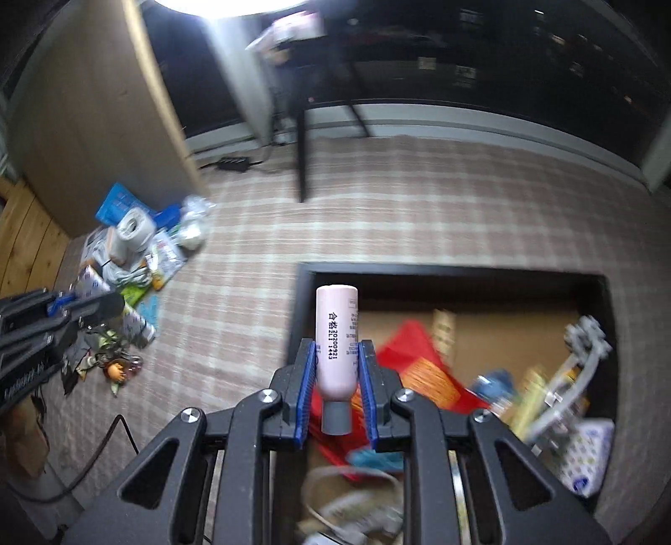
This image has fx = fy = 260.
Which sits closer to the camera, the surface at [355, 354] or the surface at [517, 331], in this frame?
the surface at [355, 354]
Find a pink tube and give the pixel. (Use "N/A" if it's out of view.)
[336, 335]
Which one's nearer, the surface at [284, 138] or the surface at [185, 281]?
the surface at [185, 281]
